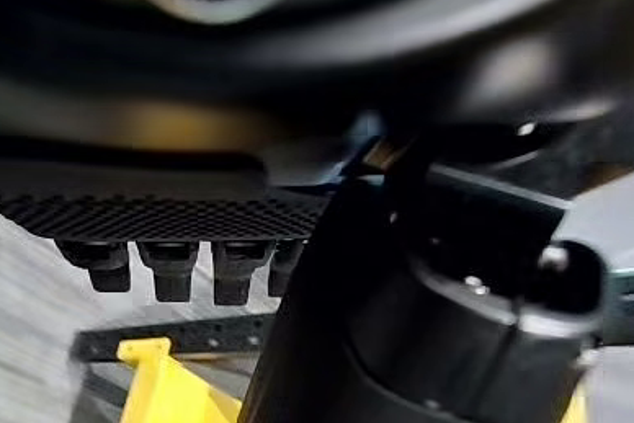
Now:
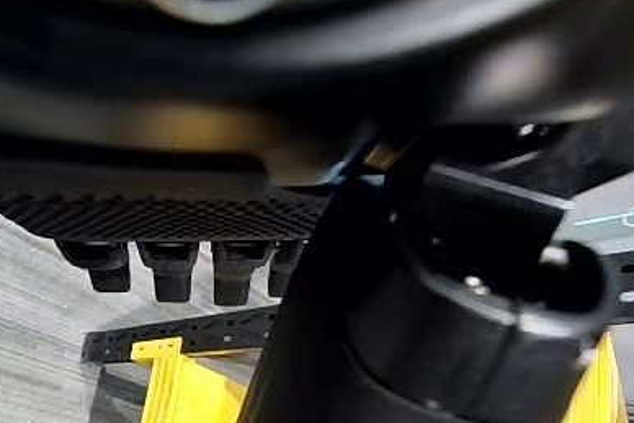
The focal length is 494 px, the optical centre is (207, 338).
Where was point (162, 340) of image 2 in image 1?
[151, 341]
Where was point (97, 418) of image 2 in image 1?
[78, 417]
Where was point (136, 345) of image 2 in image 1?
[124, 345]
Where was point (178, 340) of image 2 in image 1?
[167, 342]
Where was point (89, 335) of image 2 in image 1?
[79, 334]
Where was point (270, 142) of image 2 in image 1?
on the gripper
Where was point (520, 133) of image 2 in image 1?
on the gripper
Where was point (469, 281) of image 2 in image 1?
on the gripper
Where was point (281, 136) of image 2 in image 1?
on the gripper
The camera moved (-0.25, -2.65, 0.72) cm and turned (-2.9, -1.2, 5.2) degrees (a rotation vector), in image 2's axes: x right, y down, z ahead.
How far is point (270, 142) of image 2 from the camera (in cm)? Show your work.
In image 1: it moves with the camera, so can't triangulate
Depth by eye ≈ 5.8 cm
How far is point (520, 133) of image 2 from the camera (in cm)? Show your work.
In image 1: it moves with the camera, so can't triangulate
Depth by eye ≈ 5.7 cm
